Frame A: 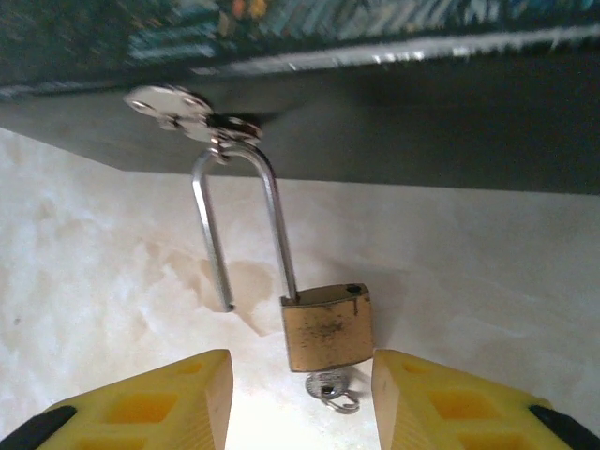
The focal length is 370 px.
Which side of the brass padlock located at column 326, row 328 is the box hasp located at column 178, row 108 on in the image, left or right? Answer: left
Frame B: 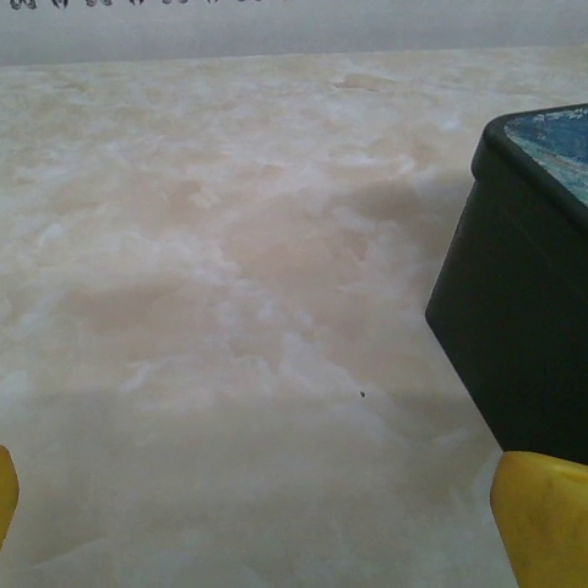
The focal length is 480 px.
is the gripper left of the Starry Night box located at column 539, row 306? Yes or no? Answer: yes
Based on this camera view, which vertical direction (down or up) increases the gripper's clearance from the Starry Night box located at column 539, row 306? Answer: down
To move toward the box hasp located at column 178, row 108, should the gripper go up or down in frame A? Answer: up
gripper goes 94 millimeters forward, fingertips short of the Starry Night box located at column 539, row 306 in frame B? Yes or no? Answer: no
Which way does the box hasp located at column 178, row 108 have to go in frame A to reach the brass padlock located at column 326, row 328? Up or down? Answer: down
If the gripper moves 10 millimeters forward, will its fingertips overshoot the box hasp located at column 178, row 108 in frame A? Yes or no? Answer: no
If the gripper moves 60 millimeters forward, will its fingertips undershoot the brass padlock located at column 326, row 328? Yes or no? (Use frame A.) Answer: no
